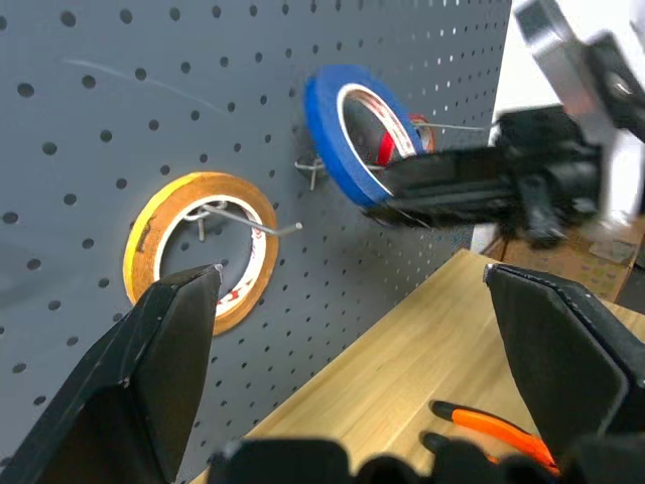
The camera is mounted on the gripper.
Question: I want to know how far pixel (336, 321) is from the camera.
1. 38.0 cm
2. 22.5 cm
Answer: 1

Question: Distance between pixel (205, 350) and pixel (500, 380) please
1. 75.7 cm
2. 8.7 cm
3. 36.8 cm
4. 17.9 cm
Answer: 3

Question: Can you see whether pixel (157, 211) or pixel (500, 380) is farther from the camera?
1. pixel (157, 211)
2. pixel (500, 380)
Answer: 2

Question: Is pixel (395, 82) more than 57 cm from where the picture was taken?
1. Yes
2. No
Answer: 2

